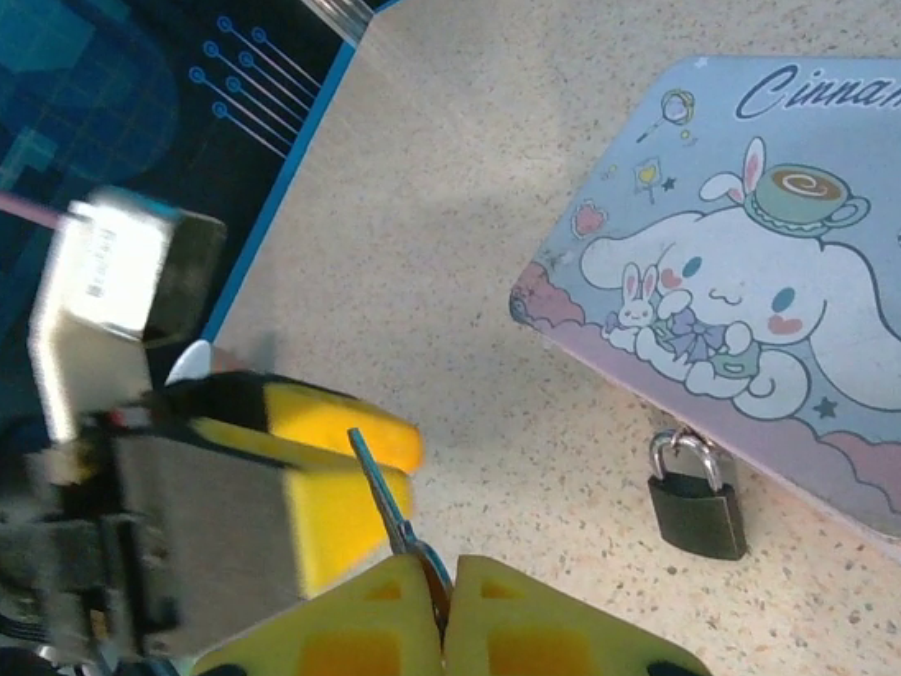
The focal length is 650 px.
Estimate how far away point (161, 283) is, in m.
0.188
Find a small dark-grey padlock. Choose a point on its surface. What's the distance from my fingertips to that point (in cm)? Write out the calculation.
Where the fingertips would meet: at (444, 594), depth ≈ 9.3 cm
Small dark-grey padlock: at (697, 509), depth ≈ 22.9 cm
Ahead = object depth - fingertip depth = 22.9 - 9.3 = 13.6 cm
Right of the fingertips ≈ 9.3 cm
Down from the fingertips ≈ 2.0 cm
Distance = √(ahead² + right² + down²) = √(13.6² + 9.3² + 2.0²) = 16.6 cm
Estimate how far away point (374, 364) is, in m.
0.460
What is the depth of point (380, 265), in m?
0.514
